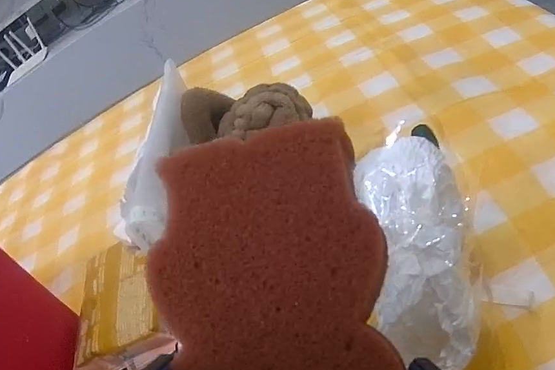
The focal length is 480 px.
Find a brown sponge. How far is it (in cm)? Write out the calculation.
Position in the image: (268, 263)
Opposite edges: (165, 320), (376, 297)
Size in pixels = sqrt((376 - 165)^2 + (320 - 297)^2) = 212 px
Real size: about 5.3 cm
Depth = focal length * real size / size in pixels = 480 * 5.3 / 212 = 12.0 cm
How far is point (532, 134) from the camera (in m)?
0.276
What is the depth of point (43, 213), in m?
0.471
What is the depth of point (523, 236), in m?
0.238
